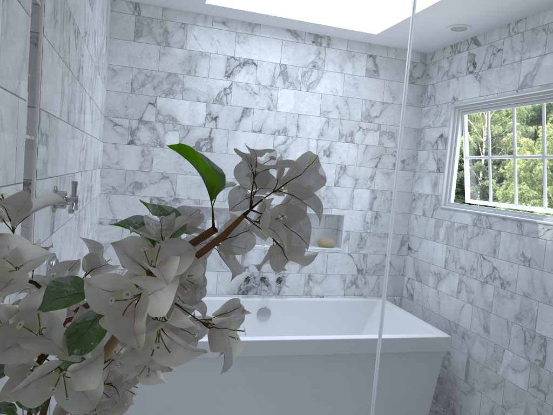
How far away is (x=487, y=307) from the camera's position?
396 cm

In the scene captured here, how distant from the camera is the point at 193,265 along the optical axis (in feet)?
1.26

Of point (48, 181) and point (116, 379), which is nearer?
point (116, 379)

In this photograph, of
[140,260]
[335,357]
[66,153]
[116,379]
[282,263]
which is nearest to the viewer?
[140,260]

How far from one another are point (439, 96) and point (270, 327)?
10.5ft

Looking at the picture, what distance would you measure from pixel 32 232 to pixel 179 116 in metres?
2.36

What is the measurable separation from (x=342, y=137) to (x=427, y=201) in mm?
1208

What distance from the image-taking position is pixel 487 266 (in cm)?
417

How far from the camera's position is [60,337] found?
1.23ft

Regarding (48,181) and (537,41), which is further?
(537,41)

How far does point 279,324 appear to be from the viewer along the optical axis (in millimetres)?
4637

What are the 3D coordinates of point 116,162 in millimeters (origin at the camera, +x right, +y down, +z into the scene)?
(-1791, -500, 5375)

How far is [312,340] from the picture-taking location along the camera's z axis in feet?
12.8

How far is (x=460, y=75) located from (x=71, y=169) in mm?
4164

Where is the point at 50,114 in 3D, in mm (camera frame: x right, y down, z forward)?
(-1934, -797, 4099)

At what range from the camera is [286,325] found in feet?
15.2

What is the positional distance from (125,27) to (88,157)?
1.91 m

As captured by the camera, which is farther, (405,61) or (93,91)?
(405,61)

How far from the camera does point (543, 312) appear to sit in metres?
3.63

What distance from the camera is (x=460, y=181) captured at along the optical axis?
12.0m

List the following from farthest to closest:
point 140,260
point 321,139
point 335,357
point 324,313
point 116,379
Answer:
point 321,139 → point 324,313 → point 335,357 → point 116,379 → point 140,260

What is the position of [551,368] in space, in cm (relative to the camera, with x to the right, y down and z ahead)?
(193, 113, 336)

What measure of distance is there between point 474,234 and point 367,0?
307 cm
